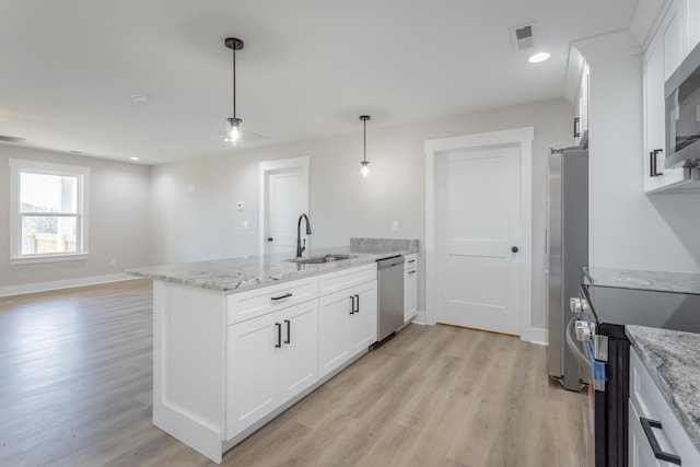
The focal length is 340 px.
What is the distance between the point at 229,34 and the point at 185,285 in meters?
1.65

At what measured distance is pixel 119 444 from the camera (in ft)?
6.06

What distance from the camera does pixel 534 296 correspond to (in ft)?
11.1

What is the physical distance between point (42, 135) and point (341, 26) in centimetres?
493

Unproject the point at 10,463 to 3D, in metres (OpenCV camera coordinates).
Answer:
(-1.70, 1.15, 1.69)

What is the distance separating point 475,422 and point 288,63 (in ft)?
9.26

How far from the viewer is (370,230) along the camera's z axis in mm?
4363

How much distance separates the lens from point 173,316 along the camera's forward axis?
1886mm

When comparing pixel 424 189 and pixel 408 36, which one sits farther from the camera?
pixel 424 189

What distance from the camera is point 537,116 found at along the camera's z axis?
3.36m

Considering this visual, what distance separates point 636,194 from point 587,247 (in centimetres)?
43

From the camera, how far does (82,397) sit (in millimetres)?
2324

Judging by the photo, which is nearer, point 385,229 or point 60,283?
point 385,229

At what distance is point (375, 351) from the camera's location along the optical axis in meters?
3.17

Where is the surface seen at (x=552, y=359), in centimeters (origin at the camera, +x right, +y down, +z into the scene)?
(152, 94, 253)

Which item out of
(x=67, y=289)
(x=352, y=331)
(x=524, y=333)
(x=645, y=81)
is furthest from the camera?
(x=67, y=289)

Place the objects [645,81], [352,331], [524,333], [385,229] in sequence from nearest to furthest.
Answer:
[645,81] → [352,331] → [524,333] → [385,229]

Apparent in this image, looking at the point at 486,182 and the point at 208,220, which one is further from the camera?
the point at 208,220

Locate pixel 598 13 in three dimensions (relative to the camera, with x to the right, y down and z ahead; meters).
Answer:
(1.47, -1.30, 2.00)

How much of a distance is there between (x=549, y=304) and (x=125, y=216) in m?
7.48

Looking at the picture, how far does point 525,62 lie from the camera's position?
8.55ft

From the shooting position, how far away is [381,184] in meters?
4.27

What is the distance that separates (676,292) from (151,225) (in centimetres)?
799
